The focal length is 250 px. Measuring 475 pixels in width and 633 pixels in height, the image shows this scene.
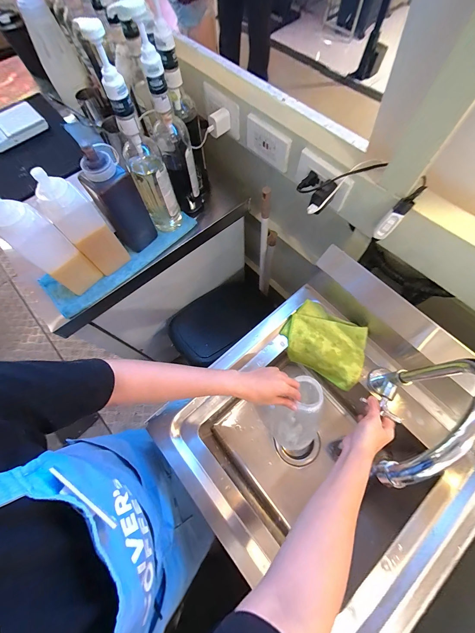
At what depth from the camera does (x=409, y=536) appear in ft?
1.36

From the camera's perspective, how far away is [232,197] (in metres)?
0.82

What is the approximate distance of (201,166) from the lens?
643mm

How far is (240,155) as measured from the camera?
2.218 ft

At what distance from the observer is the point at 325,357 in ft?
1.73

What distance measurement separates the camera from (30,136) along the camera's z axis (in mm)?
782

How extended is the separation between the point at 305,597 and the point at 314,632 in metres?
0.02

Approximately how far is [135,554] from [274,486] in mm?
405

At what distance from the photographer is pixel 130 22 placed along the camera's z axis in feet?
1.58

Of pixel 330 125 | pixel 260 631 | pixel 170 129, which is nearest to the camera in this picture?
pixel 260 631

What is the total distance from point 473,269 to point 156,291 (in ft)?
2.27

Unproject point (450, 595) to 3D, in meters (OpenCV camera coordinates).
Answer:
(0.515, 0.674, 0.609)

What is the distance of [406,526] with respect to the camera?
0.42m

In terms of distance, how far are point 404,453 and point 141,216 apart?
33.61 inches

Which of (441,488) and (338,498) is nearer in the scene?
(338,498)

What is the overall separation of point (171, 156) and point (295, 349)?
1.657 ft

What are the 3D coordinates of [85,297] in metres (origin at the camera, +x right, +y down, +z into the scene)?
(-0.360, -0.045, 0.595)

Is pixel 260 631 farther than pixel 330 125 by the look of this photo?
No

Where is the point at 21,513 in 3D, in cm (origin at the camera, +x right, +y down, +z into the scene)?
(-16.4, 15.0, 19.1)

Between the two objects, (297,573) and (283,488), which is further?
(283,488)

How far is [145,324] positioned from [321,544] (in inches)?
28.51

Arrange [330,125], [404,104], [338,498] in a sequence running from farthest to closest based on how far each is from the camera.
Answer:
[330,125], [404,104], [338,498]

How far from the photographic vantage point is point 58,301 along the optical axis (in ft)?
1.94
